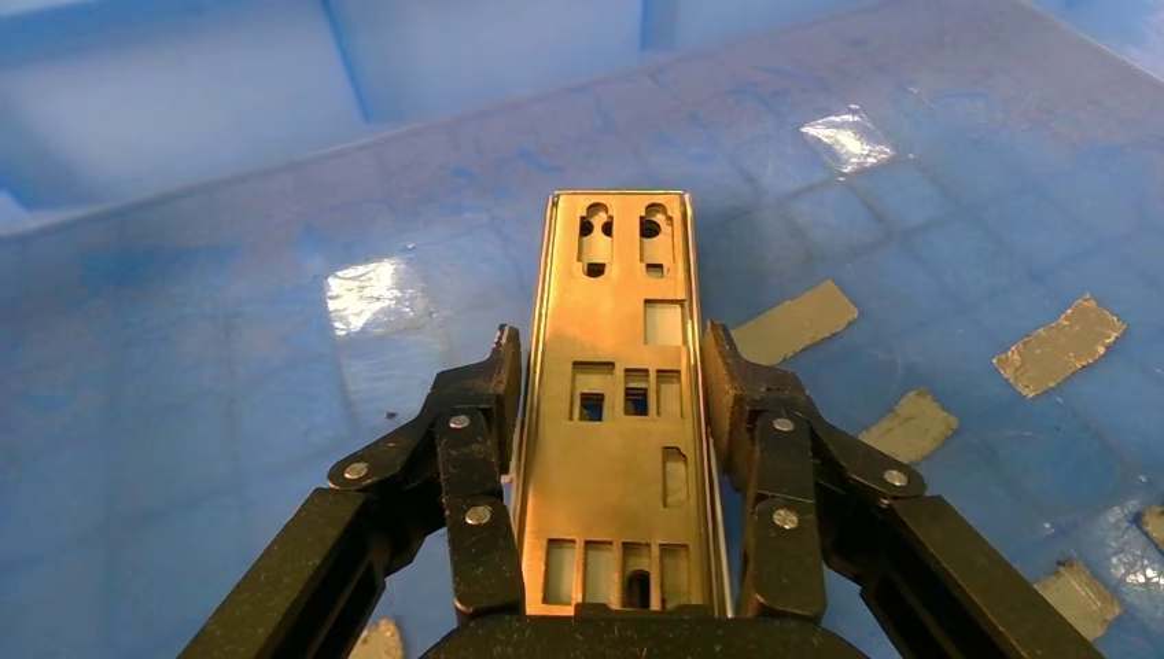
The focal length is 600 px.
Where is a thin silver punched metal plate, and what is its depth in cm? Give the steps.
Position in the image: (625, 411)
Endpoints: (524, 414), (702, 397)
Apparent span = √((702 − 524)² + (414 − 397)²) = 179 px
True span ≈ 4.5 cm
Depth = focal length × true span / apparent span = 600 × 4.5 / 179 = 15.1 cm
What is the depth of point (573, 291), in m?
0.171
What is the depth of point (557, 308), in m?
0.168
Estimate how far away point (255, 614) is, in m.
0.078
